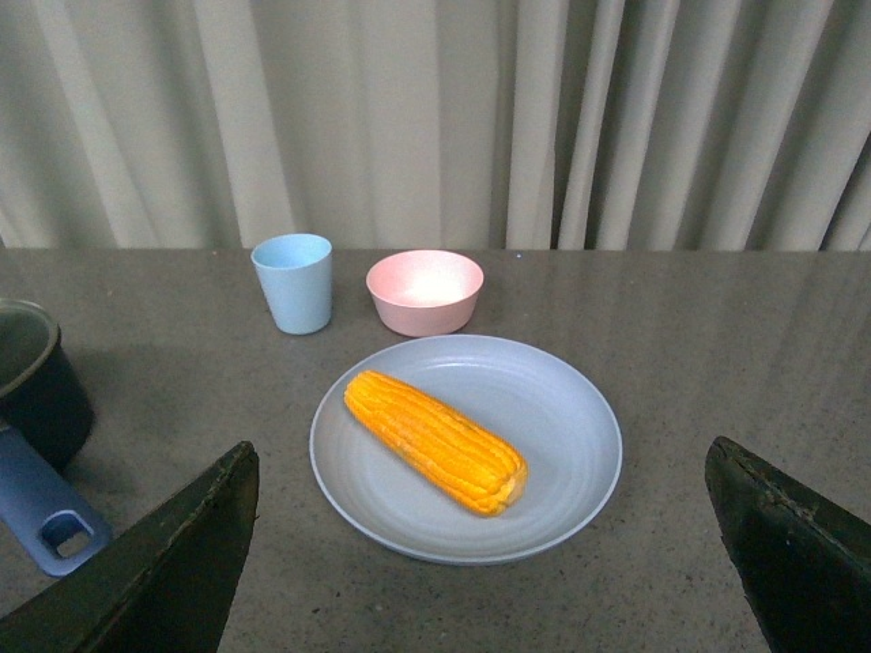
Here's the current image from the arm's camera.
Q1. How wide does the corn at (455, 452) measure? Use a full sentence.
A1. The corn at (455, 452) is roughly 4.9 centimeters across.

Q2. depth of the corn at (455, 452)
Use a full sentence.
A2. The distance from the camera to the corn at (455, 452) is 36.0 centimeters.

